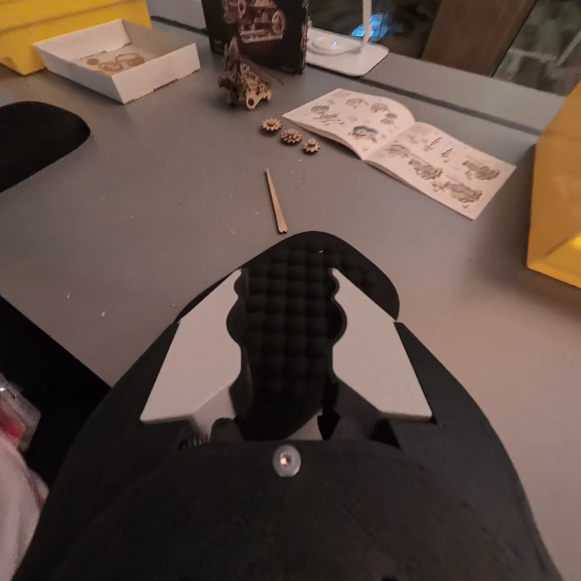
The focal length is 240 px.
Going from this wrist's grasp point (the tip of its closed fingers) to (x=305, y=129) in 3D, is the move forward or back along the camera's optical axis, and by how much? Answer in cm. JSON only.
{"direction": "forward", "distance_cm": 20.5}

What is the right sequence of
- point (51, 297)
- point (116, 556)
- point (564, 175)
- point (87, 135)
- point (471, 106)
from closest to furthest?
point (116, 556) < point (51, 297) < point (564, 175) < point (87, 135) < point (471, 106)

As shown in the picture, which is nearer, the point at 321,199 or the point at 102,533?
the point at 102,533

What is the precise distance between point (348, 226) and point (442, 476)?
0.793ft

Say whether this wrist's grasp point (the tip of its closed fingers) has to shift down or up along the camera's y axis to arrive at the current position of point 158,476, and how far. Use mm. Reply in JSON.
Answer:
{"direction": "down", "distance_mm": 50}

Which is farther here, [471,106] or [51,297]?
[471,106]

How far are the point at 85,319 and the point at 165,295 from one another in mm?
64

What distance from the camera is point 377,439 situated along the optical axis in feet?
0.209

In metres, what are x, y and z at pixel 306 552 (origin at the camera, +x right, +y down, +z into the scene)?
(0.003, 0.042, 0.039)

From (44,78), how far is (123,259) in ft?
1.433

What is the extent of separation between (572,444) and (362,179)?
30.0cm

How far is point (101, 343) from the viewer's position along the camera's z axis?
0.630 feet

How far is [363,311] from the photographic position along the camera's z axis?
0.098m

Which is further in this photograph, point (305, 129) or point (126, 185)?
point (305, 129)

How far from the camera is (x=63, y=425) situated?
205 mm

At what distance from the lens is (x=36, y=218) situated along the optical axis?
9.92 inches

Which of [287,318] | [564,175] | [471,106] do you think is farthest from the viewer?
[471,106]

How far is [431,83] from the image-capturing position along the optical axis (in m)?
0.451

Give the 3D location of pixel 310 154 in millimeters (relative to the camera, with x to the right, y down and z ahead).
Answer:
(27, -183, 328)

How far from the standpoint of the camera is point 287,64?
43.4 cm

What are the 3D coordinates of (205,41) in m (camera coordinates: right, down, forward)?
(-0.176, -0.514, 0.504)

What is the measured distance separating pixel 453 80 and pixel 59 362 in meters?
0.729

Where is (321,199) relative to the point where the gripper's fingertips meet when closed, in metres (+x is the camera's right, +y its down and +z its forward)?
(0.038, -0.093, 0.131)

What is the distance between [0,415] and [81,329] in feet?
0.303

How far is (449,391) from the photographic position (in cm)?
6.8

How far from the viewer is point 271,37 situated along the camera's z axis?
1.359 feet

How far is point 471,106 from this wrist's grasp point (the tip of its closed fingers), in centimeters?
49.7
